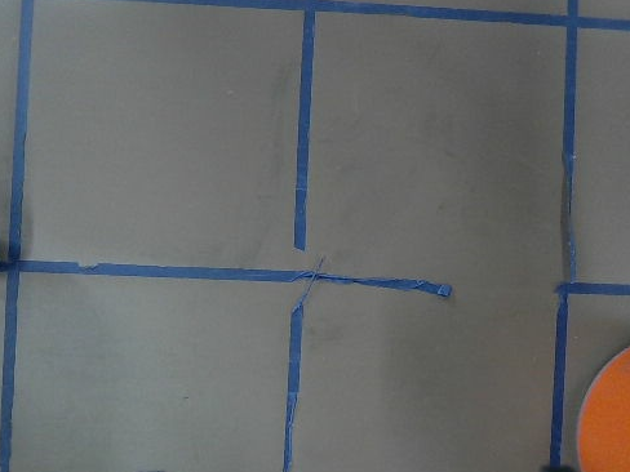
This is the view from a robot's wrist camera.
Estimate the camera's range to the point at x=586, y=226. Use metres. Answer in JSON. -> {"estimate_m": 0.540}
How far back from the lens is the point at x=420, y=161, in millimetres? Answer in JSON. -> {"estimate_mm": 534}
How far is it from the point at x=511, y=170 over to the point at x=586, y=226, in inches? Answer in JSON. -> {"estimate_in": 3.3}
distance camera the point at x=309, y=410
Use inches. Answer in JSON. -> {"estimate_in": 20.4}
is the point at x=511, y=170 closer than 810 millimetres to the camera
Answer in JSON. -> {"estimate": true}
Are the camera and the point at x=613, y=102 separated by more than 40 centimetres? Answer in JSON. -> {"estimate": true}
